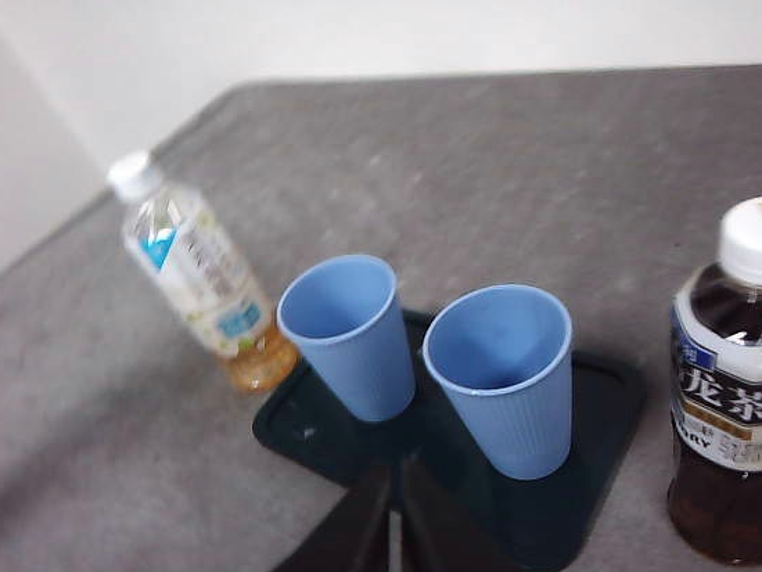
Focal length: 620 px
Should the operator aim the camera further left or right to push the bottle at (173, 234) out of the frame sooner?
Right.
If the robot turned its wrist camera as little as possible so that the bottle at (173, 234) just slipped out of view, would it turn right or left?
Right.
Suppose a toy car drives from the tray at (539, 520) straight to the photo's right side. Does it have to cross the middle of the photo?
No.
